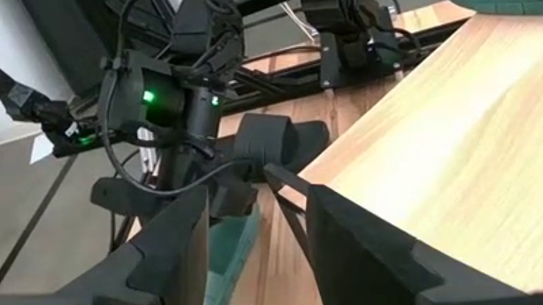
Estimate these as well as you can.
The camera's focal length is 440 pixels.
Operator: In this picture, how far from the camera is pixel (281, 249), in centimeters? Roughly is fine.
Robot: About 53 cm.
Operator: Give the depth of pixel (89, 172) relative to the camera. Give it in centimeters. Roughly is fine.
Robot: 254 cm, roughly.
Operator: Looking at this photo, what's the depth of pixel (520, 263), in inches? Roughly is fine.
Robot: I'd say 11 in.
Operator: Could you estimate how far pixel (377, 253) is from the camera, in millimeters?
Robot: 73 mm from the camera.
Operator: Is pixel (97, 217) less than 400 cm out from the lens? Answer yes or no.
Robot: Yes
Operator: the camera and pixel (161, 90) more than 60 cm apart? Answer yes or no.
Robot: No
